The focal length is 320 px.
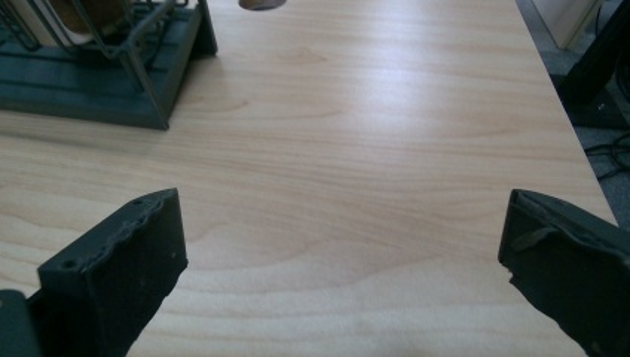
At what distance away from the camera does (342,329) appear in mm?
135

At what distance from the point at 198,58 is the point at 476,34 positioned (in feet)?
0.78

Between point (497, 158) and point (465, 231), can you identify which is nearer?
point (465, 231)

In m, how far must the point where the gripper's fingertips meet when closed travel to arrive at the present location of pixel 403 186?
0.08

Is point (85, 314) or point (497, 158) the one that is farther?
point (497, 158)

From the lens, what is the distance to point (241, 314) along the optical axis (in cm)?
13.9

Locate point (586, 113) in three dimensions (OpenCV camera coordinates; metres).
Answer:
(1.078, -0.255, 1.272)

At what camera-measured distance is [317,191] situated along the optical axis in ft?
0.59

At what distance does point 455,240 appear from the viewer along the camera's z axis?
0.16 meters

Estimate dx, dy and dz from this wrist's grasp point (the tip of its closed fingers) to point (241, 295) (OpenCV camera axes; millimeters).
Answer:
(-42, 46, 32)

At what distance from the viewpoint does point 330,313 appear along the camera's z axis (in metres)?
0.14

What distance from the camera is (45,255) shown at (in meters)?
0.16

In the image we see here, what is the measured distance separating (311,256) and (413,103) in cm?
13.2

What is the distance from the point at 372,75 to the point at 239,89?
99mm

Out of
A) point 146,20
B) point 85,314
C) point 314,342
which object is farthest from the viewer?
point 146,20

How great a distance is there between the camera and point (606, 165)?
1.11 m

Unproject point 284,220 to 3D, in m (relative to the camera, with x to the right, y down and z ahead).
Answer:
(-0.015, 0.022, 0.168)

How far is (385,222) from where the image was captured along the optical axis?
6.52 inches

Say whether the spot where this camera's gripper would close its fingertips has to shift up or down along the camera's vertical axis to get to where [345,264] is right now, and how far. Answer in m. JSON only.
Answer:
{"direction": "down", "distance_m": 0.034}

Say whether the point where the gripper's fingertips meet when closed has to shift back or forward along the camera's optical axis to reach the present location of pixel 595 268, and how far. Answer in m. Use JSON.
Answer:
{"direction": "back", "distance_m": 0.051}

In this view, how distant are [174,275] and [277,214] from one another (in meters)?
0.09

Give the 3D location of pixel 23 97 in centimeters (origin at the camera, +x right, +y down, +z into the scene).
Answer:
(-19.5, -5.4, 21.5)

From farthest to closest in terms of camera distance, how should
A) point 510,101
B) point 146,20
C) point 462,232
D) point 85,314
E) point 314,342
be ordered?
point 510,101 > point 146,20 > point 462,232 > point 314,342 > point 85,314

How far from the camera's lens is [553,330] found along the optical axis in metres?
0.13

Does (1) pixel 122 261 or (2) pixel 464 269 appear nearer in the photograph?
(1) pixel 122 261

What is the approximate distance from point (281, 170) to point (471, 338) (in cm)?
12.3

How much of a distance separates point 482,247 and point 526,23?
1.93 meters
